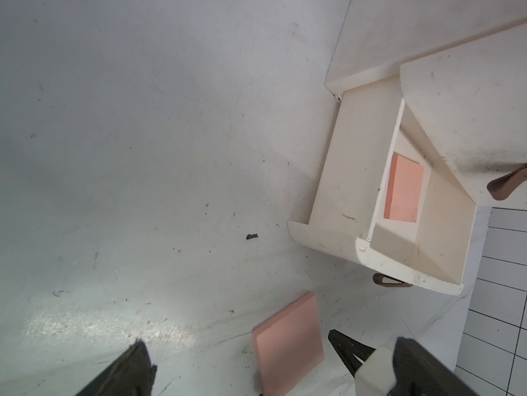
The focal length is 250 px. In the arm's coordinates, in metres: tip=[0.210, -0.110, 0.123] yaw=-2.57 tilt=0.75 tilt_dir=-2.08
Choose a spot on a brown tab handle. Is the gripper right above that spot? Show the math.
Brown tab handle: at (501, 186)
Where the gripper would land: (170, 266)
Offset right in the picture: about 0.248 m
Offset up in the picture: about 0.047 m
Picture right, in the arm's axes = (cos(yaw), sin(yaw)) = (cos(-2.57), sin(-2.57)) = (-0.841, -0.541)
Picture up, in the arm's axes = (-sin(yaw), cos(yaw)) = (0.541, -0.841)
Move = offset right * picture right + offset up * picture up = 0.248 * (-0.841, -0.541) + 0.047 * (0.541, -0.841) = (-0.183, -0.174) m
Goal = tip + move = (0.210, -0.110) + (-0.183, -0.174) = (0.027, -0.284) m
Distance to move = sqrt((-0.183)^2 + (-0.174)^2) = 0.253 m
Lined up (within 0.02 m)? 0.253 >= 0.02, so no
